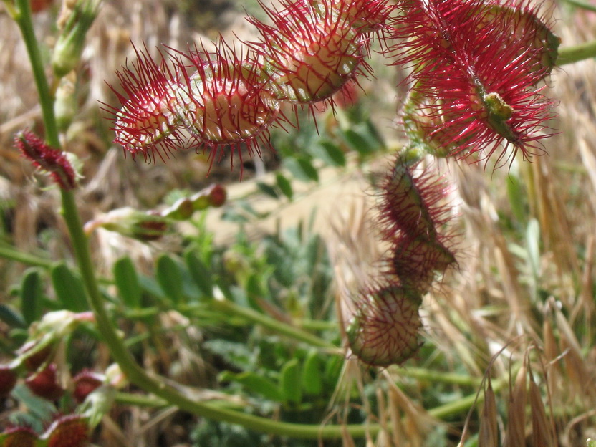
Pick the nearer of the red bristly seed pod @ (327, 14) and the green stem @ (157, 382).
red bristly seed pod
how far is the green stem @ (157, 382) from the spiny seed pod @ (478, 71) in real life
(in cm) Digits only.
6
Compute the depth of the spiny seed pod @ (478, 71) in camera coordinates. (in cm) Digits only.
9
